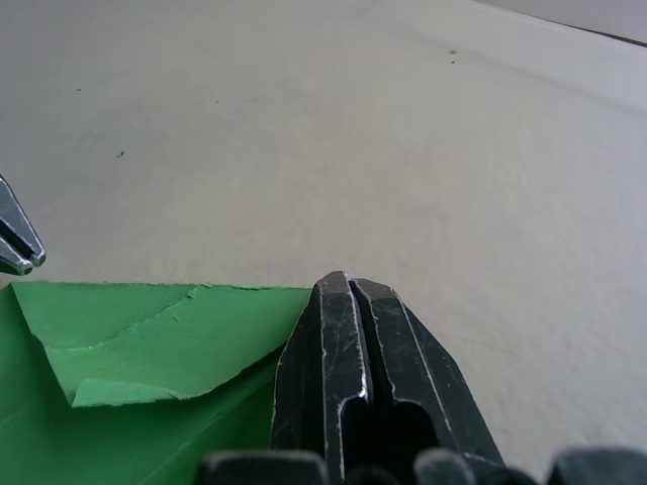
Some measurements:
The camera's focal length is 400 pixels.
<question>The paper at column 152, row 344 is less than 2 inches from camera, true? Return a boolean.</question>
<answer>False</answer>
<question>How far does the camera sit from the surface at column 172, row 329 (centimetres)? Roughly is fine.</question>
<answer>Around 10 centimetres.</answer>
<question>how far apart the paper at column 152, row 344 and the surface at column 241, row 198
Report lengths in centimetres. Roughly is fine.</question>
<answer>6 centimetres</answer>
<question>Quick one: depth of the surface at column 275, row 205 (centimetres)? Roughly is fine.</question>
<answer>13 centimetres from the camera.</answer>
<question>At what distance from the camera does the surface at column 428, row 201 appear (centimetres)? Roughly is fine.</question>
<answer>13 centimetres or so.</answer>
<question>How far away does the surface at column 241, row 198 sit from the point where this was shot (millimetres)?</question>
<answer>The depth is 132 millimetres.</answer>
